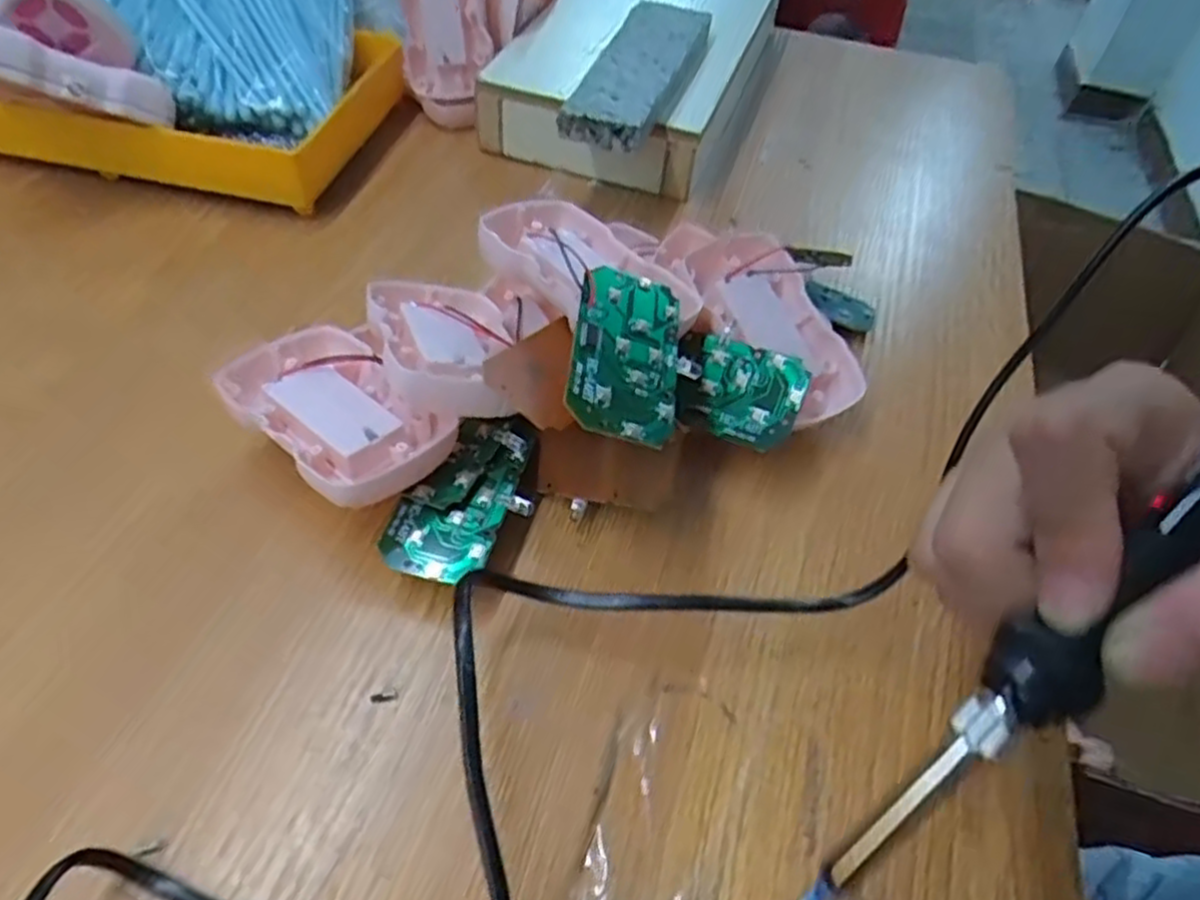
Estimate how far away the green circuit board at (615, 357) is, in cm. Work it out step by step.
Edges: (638, 276), (616, 438)
True span ≈ 5.7 cm
Span in pixels = √((638 − 616)² + (438 − 276)²) = 163 px
Focal length ≈ 770 px
Depth = focal length × true span / span in pixels = 770 × 5.7 / 163 = 26.9 cm
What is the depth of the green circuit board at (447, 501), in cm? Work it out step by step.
Edges: (528, 422), (401, 573)
True span ≈ 7.1 cm
Span in pixels = √((528 − 401)² + (573 − 422)²) = 197 px
Depth = focal length × true span / span in pixels = 770 × 7.1 / 197 = 27.8 cm
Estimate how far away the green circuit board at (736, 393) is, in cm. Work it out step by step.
Edges: (679, 350), (809, 390)
True span ≈ 5.3 cm
Span in pixels = √((809 − 679)² + (390 − 350)²) = 136 px
Depth = focal length × true span / span in pixels = 770 × 5.3 / 136 = 30.0 cm
